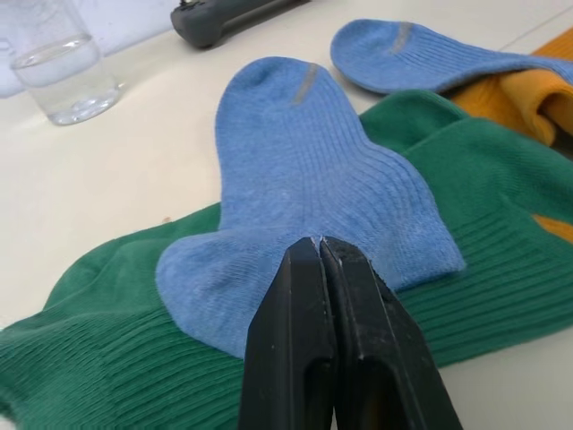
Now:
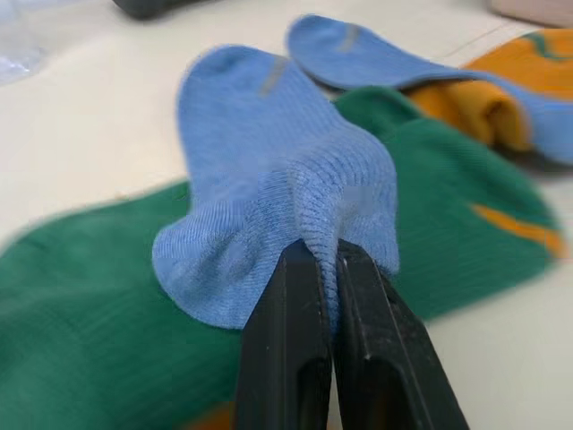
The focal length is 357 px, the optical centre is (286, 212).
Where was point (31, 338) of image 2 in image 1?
[59, 356]
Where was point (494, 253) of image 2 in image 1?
[557, 273]
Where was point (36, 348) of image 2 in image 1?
[62, 366]
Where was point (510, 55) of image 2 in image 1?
out of view
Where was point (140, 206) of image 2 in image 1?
[180, 227]
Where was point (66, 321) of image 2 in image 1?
[88, 341]
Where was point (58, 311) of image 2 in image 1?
[82, 332]
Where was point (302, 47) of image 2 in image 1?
[348, 55]
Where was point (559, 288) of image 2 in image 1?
out of view
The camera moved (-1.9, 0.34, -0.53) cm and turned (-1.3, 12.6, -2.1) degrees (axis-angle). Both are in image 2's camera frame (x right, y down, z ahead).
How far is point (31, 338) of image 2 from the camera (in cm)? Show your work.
Same point in image 1: (59, 356)
Lens distortion: small
Corrected for the turn = (59, 356) rotated by (1.3, -12.6, 2.1) degrees = (-75, 362)
Parallax in x = -75 - 31 = -106 px
Pixels from centre = -75 - 286 = -361 px
Depth = (focal length * move right - pixels from centre * move ahead) / parallax = (357 * (-1.9) - (-361) * (-0.53)) / (-106) = (-678.3 - 191.33) / (-106) = -869.63 / (-106) = 8.2 cm
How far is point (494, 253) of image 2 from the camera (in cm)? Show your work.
Same point in image 1: (557, 273)
Lens distortion: small
Corrected for the turn = (557, 273) rotated by (1.3, -12.6, 2.1) degrees = (447, 265)
Parallax in x = 447 - 494 = -47 px
Pixels from centre = 447 - 286 = 161 px
Depth = (focal length * move right - pixels from centre * move ahead) / parallax = (357 * (-1.9) - 161 * (-0.53)) / (-47) = (-678.3 - (-85.33)) / (-47) = -592.97 / (-47) = 12.6 cm
